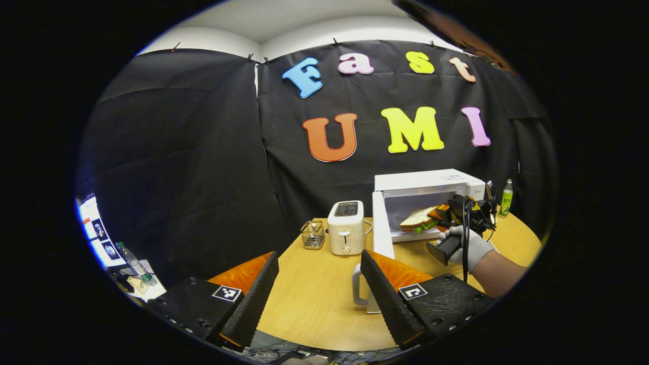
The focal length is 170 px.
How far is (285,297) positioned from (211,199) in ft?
1.900

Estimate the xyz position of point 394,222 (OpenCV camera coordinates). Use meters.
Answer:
(0.298, 0.176, 0.608)

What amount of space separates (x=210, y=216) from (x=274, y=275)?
70.7 centimetres

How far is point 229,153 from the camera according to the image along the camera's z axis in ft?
2.293

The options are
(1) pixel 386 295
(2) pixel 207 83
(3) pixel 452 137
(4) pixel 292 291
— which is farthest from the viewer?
(3) pixel 452 137

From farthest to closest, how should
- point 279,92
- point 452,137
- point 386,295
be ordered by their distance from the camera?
1. point 279,92
2. point 452,137
3. point 386,295

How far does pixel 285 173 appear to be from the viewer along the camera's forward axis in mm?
921

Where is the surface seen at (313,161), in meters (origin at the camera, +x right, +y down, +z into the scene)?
(-0.053, -0.143, 0.879)

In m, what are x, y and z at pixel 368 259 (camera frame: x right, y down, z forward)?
(0.040, 0.074, 0.123)

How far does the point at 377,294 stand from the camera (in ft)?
0.281

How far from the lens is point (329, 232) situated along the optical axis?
52.3 cm

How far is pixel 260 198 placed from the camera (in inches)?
33.71

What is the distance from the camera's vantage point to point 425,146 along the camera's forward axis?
73.3 cm

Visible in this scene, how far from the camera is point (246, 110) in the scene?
0.740 meters

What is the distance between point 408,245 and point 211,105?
109.9 centimetres

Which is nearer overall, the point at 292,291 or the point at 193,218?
the point at 292,291

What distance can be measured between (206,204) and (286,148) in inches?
21.51

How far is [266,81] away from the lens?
81.0 cm

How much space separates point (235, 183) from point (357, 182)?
63.6cm

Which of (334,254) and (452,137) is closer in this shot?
(334,254)

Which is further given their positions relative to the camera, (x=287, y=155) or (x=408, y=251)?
(x=287, y=155)

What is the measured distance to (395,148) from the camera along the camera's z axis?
778 mm

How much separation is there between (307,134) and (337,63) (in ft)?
1.941
